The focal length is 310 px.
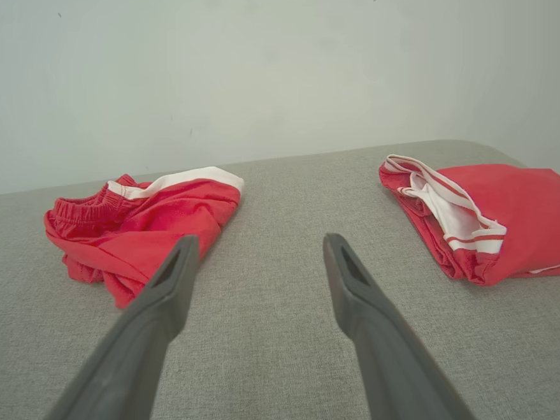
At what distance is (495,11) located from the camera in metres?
0.580

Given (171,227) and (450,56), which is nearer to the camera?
(171,227)

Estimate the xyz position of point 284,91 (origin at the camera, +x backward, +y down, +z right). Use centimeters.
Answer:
(-62.9, -23.1, 0.9)

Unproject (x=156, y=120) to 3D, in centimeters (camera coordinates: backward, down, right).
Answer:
(-64.0, -18.1, -25.0)

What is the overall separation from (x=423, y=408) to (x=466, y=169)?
323 millimetres

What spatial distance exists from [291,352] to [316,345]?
0.059ft

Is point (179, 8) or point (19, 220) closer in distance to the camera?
point (19, 220)

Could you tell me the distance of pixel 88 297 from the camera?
250mm

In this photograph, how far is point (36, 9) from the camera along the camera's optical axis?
539mm

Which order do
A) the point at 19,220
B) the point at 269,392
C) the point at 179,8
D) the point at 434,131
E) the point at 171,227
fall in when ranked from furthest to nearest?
the point at 434,131, the point at 179,8, the point at 19,220, the point at 171,227, the point at 269,392

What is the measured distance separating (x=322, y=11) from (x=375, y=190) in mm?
386

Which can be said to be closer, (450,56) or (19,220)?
(19,220)

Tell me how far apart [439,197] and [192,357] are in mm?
247

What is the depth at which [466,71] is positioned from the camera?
627 mm

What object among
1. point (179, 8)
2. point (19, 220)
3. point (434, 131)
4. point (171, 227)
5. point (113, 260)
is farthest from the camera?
point (434, 131)

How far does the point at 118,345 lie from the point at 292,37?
62.5 centimetres

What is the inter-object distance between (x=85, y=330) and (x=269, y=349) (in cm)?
14.4

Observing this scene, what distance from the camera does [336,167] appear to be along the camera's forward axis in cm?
43.1

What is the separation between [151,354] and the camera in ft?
0.226

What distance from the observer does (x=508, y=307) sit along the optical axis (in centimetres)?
22.0

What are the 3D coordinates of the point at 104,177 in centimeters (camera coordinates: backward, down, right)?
(-69.4, -7.3, -39.3)

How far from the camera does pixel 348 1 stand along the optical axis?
22.22 inches

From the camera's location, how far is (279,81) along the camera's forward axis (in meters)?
0.620
